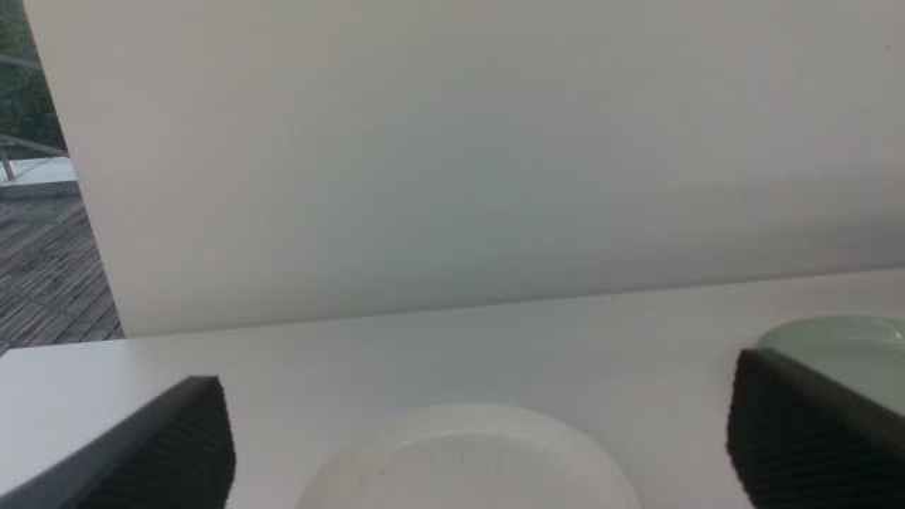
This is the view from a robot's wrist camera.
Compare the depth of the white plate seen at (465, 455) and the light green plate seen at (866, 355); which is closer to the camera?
The white plate.
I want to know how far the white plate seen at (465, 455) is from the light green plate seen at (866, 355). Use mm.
324 millimetres.
